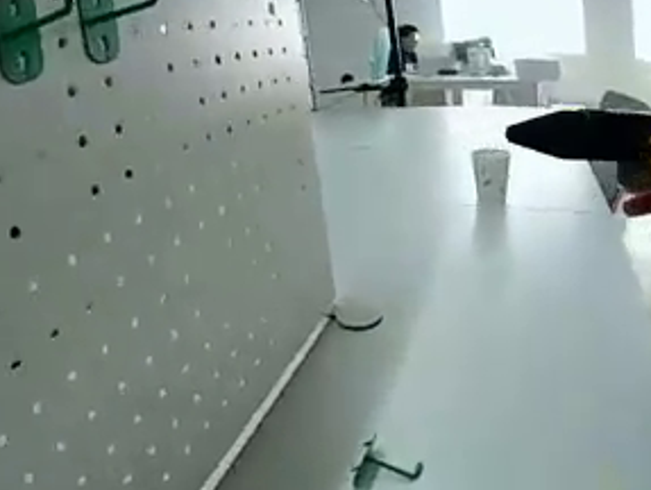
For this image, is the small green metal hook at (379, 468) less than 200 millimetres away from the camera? nope
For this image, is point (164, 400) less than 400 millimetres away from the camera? yep
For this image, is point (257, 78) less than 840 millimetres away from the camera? yep
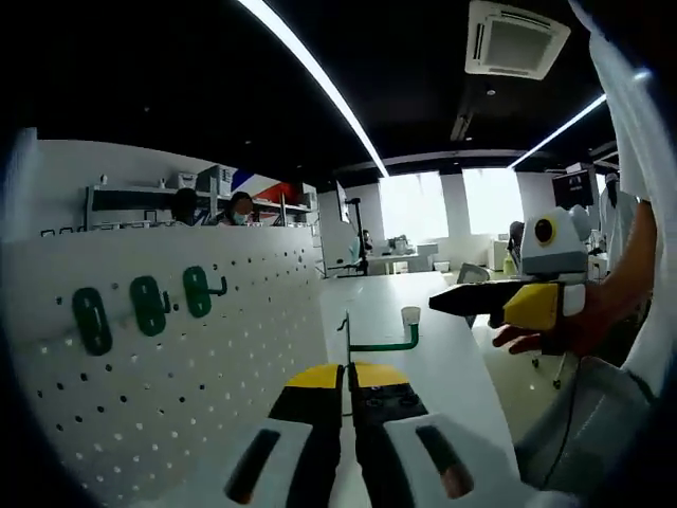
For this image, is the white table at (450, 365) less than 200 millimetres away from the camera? nope
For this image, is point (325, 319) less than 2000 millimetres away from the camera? yep
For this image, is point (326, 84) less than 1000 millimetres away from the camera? nope
